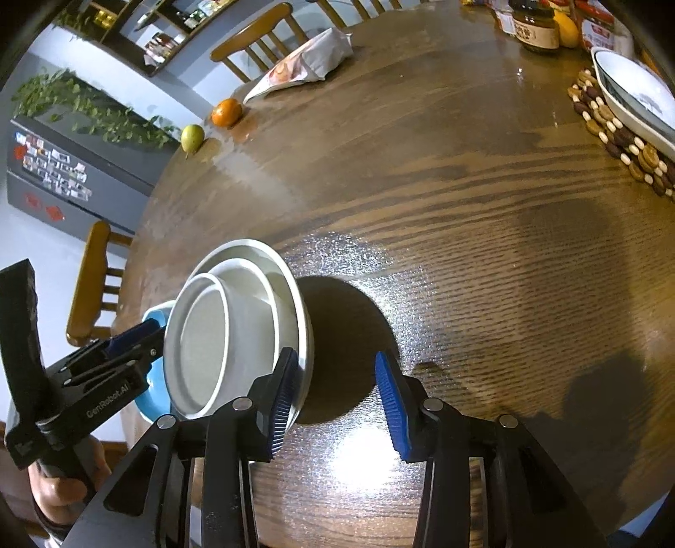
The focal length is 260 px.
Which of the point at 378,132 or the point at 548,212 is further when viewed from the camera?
the point at 378,132

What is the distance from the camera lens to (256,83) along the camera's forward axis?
1.436 feet

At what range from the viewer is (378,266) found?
166mm

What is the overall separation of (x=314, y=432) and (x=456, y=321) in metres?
0.114

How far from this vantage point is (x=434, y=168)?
16.5 cm

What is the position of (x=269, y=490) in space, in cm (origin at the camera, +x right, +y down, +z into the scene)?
(-5.2, 16.0, 15.4)

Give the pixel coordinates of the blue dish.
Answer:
(154, 316)

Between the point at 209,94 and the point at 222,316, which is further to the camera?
the point at 209,94

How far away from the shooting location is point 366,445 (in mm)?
135

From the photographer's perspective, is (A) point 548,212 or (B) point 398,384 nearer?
(B) point 398,384

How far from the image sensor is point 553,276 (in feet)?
0.354

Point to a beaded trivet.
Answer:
[620,143]

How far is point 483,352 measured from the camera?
0.120m

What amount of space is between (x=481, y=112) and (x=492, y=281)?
15.1 cm

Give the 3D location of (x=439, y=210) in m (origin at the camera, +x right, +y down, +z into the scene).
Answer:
(0.069, -0.051, 0.155)

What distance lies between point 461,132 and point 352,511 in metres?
0.285

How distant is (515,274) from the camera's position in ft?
0.397

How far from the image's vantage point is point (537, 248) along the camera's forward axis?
11.7 centimetres

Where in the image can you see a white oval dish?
(633, 92)

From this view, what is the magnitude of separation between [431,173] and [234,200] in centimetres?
22.7
